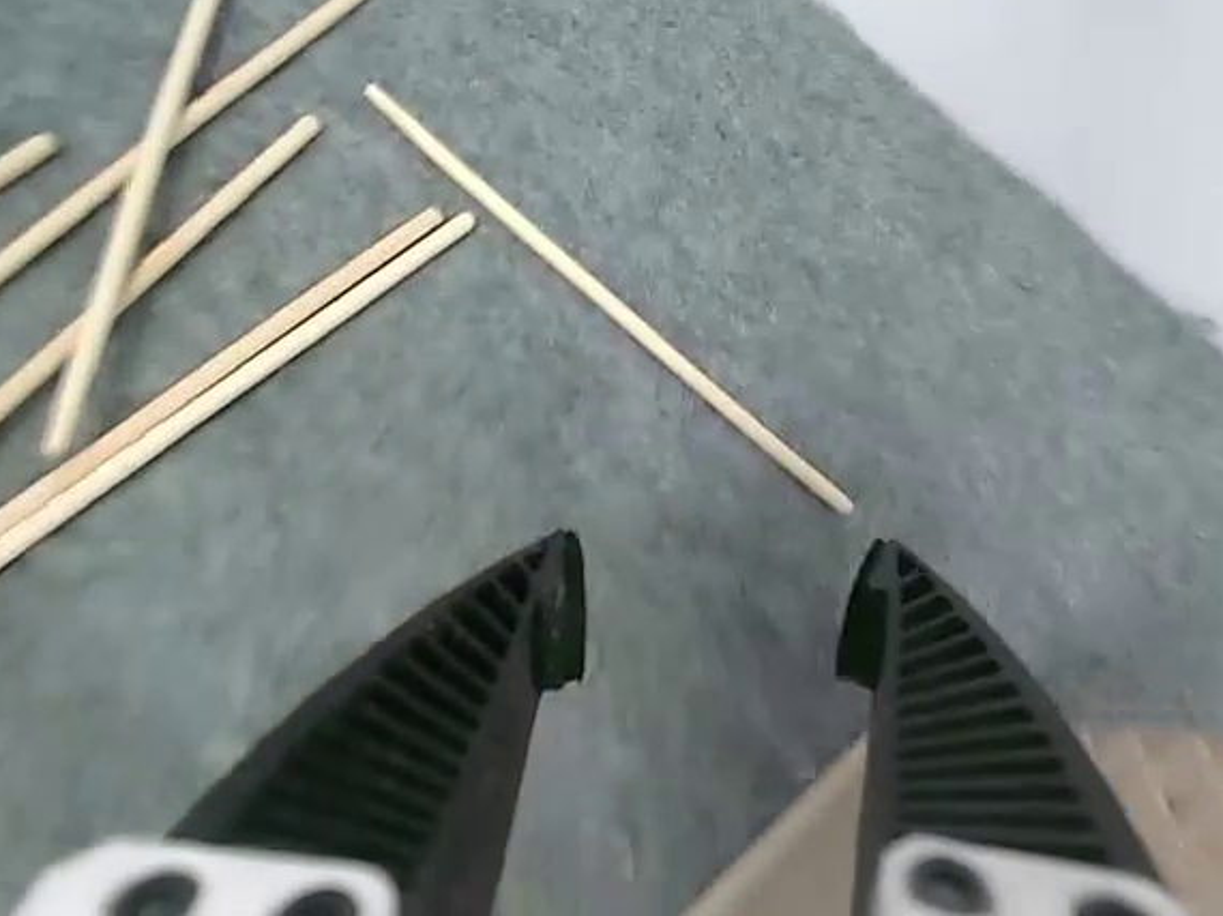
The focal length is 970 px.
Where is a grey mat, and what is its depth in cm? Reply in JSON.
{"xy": [282, 533], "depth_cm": 27.3}
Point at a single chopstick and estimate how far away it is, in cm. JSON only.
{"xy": [603, 297], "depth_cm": 32.2}
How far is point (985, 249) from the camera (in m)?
0.384
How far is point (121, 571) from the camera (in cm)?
25.8
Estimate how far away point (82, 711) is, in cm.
24.7
